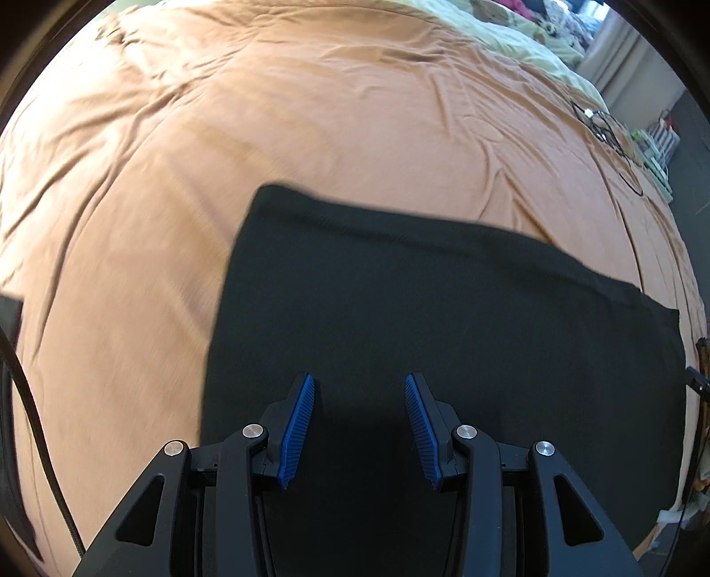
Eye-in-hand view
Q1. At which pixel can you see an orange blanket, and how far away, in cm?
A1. (310, 132), 19.9 cm

